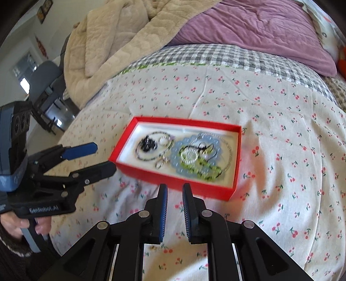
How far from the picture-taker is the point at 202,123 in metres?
0.193

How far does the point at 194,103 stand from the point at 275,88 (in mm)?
204

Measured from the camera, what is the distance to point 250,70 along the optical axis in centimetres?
27.8

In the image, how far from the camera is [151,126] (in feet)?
0.758

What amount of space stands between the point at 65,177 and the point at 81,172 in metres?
0.019

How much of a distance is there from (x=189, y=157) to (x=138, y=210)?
0.377ft

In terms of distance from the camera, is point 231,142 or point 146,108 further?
point 146,108

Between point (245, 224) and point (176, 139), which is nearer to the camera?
point (245, 224)

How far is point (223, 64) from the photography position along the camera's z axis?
1.023 ft

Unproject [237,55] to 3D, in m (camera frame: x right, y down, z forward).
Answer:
(0.190, -0.264, 0.325)

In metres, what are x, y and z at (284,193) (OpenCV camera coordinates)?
(0.152, 0.068, 0.130)

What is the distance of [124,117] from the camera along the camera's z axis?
322 mm

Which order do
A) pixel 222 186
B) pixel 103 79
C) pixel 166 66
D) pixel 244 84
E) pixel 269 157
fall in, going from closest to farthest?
pixel 222 186 < pixel 269 157 < pixel 244 84 < pixel 166 66 < pixel 103 79

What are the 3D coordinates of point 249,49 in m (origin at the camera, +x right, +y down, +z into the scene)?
(0.283, -0.353, 0.376)

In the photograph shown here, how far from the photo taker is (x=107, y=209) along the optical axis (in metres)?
0.199

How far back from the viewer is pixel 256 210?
131 millimetres

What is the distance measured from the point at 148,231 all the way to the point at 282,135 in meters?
0.253

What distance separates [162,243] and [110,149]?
0.685 feet

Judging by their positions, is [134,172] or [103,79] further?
[103,79]

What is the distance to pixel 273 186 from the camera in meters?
0.146

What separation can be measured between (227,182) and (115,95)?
440mm

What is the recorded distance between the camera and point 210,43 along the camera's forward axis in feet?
1.445

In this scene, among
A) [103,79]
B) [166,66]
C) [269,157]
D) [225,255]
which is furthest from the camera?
[103,79]
